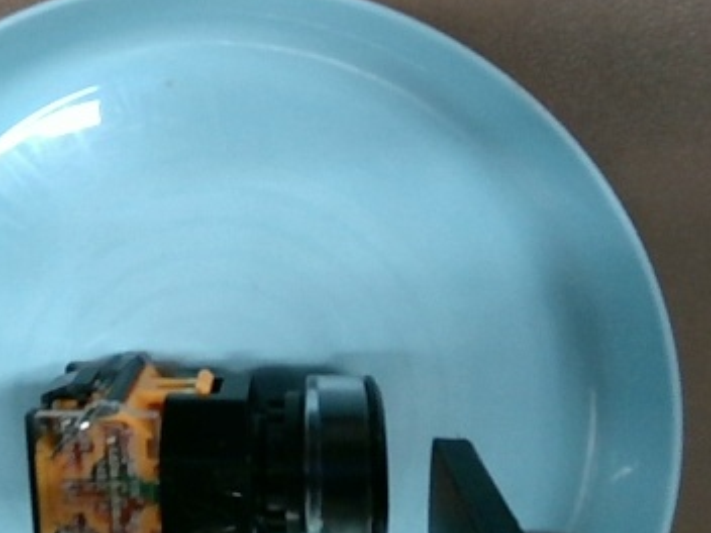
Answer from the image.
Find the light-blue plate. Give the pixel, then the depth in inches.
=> (205, 97), 6.2 inches
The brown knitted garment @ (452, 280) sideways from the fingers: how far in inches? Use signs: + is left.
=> no brown knitted garment visible
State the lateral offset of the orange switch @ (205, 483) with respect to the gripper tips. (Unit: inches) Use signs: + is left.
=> -0.1
